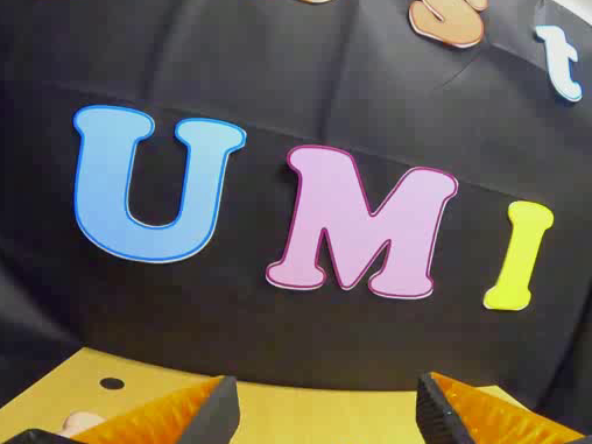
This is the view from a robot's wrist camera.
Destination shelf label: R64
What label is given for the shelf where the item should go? The destination shelf label is R64.
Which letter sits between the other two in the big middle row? The pink M is between the blue U and the yellow I.
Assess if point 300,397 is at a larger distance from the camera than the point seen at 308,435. yep
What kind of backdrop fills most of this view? Most of the view is a dark, slightly wrinkled sheet of material.
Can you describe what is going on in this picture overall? Colorful cut-out letters are spread across a dark, wrinkled backdrop, with parts of more letters near the top edge. A yellow surface shows along the bottom, where two gripper fingers with orange ribbed pads reach into view.
